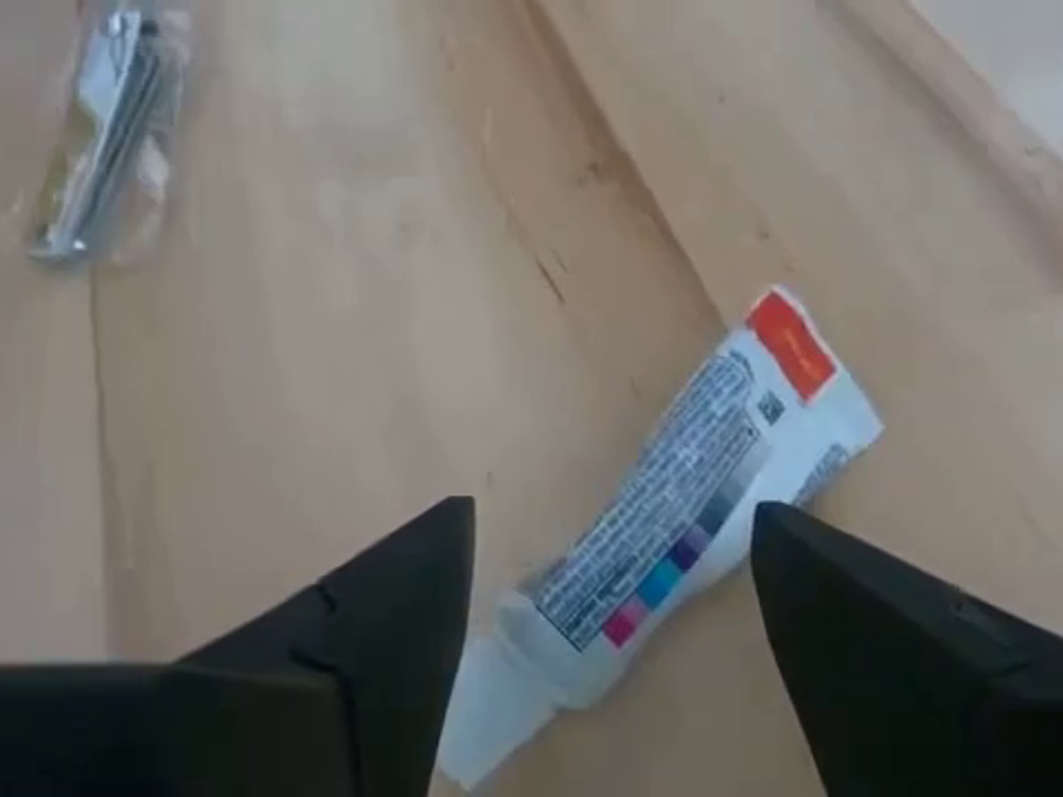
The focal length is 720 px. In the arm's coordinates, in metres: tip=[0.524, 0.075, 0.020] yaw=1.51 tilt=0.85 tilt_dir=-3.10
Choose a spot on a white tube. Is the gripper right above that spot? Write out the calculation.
White tube: at (683, 514)
Where the gripper would land: (632, 537)
Gap right in the picture ≈ 0.009 m
Gap up in the picture ≈ 0.004 m
Picture right, in the arm's axes = (cos(yaw), sin(yaw)) = (cos(1.51), sin(1.51)) = (0.061, 0.998)
Picture up, in the arm's axes = (-sin(yaw), cos(yaw)) = (-0.998, 0.061)
Move = gap right · picture right + gap up · picture up = 0.009 · (0.061, 0.998) + 0.004 · (-0.998, 0.061) = (-0.003, 0.009) m
Target = tip + move = (0.524, 0.075) + (-0.003, 0.009) = (0.521, 0.084) m
Distance to move = √((-0.003)² + 0.009²) = 0.009 m
Lined up (within 0.02 m)? 0.009 < 0.02, so yes
